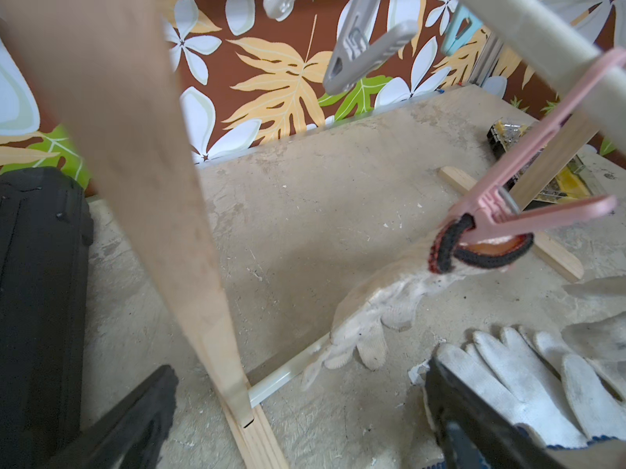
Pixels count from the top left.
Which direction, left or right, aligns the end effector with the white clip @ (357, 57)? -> Easy: right.
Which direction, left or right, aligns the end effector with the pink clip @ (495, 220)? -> Easy: right.
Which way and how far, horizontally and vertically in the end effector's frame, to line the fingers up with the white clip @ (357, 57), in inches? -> Move the gripper 1.1 in to the right and 4.0 in up.
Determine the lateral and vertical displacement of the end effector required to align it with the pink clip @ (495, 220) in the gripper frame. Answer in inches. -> The in-plane displacement from the gripper axis to the pink clip @ (495, 220) amounts to 3.1 in to the right and 1.7 in up.
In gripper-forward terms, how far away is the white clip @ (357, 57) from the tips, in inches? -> 3.7 in more.
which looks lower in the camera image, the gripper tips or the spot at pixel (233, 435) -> In the camera image, the spot at pixel (233, 435) appears lower than the gripper tips.
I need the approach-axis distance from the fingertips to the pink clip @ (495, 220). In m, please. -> I'd say 0.034 m.
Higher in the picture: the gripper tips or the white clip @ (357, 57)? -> The white clip @ (357, 57) is higher in the picture.
